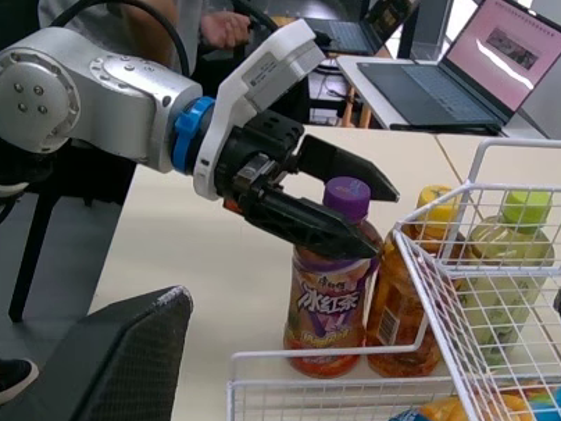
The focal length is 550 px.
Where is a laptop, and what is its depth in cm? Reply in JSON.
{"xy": [506, 49], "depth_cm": 114.4}
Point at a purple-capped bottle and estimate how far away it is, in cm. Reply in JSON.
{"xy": [327, 304], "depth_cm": 35.4}
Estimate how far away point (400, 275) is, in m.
0.35
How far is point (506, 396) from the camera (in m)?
0.30
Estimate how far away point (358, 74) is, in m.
1.21
